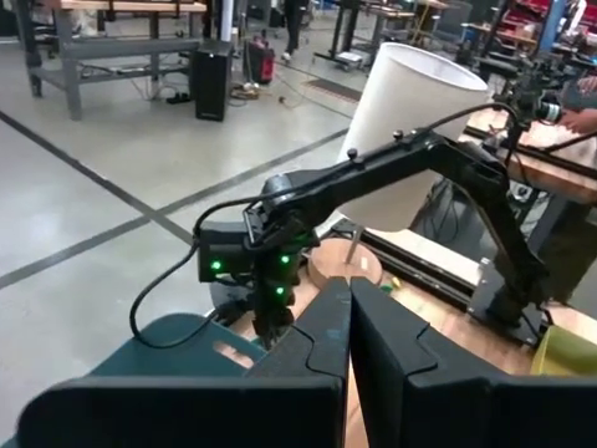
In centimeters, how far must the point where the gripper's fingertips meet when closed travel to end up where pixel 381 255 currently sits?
76.0

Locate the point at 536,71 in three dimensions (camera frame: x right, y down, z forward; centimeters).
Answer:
(98.7, -63.2, 162.5)

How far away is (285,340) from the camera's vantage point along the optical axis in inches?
2.73

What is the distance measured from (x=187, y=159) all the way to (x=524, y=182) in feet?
7.511

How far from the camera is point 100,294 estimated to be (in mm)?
1805

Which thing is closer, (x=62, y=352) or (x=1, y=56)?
(x=62, y=352)

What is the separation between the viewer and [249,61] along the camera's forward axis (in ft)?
15.164

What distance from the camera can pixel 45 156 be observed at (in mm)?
2703

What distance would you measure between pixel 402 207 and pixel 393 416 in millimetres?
574

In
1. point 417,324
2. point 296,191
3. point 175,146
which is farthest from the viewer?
point 175,146

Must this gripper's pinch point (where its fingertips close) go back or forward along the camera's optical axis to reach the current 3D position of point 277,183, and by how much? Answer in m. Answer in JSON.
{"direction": "forward", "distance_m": 0.383}

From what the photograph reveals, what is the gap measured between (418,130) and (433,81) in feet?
0.199

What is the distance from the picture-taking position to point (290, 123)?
13.184 ft

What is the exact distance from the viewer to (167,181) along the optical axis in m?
2.740

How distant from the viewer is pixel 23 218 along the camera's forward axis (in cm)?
215.3

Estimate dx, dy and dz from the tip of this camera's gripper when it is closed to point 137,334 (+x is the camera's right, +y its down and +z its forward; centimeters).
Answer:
(-19.8, 10.6, 35.6)

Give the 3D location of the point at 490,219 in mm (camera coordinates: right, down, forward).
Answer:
(264, -6, 543)

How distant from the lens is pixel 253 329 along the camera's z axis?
0.605m

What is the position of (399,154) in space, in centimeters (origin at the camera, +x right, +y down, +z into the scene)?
(12.1, -8.2, 47.5)

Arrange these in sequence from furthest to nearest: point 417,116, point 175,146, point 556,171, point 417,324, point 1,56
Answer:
point 1,56, point 175,146, point 556,171, point 417,116, point 417,324

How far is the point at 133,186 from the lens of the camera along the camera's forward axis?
2.605m

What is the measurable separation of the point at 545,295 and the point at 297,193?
19.17 inches

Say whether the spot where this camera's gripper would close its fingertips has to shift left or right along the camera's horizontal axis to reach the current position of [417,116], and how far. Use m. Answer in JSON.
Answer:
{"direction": "right", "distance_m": 0.142}

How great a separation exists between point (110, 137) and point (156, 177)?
688 millimetres

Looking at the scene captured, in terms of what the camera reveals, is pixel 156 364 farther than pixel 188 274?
No

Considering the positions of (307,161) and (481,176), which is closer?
(481,176)

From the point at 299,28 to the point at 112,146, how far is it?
3.783m
